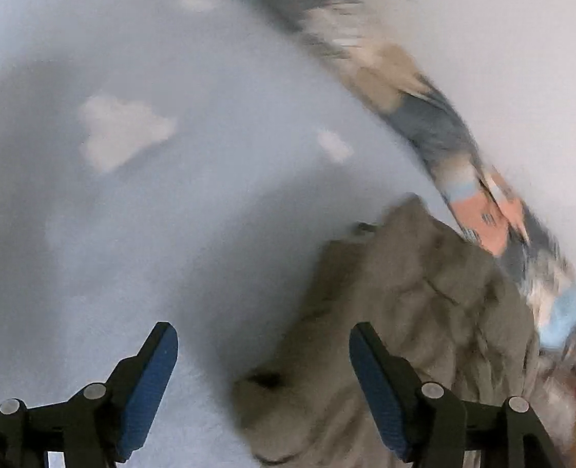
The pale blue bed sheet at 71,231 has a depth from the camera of 18.9 cm.
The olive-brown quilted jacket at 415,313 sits 23.2 cm from the camera.
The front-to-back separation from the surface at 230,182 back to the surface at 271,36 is 26.5 cm.
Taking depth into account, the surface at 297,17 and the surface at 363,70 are 19.0 cm apart.
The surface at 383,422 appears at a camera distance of 7.6 cm.
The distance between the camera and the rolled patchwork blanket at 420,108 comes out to 63.2 cm.
